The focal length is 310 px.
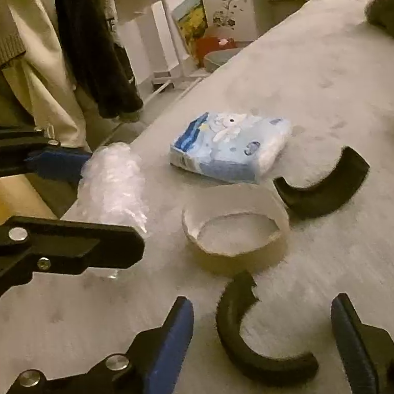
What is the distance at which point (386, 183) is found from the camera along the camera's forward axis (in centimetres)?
15.8

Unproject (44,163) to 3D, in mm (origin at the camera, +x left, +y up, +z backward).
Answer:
(84, 19, -157)

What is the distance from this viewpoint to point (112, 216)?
0.121 m

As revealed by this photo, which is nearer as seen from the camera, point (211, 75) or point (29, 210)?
point (211, 75)

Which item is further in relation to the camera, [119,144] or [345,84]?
[345,84]

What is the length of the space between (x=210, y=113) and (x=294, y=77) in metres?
0.126

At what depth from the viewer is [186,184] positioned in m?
0.208

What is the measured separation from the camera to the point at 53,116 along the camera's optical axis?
0.665m

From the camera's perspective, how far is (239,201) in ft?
0.571

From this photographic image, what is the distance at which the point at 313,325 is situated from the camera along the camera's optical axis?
0.377 ft

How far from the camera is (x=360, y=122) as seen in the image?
211 mm

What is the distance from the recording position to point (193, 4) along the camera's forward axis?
147.8cm

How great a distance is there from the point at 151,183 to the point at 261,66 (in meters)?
0.218

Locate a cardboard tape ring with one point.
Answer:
(235, 232)

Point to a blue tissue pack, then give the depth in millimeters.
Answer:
(232, 146), 194 millimeters

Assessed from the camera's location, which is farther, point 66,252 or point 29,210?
point 29,210

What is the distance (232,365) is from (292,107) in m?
0.210

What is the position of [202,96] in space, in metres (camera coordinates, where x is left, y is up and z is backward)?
(-0.003, 0.104, -0.316)

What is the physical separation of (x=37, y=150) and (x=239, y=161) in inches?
4.58
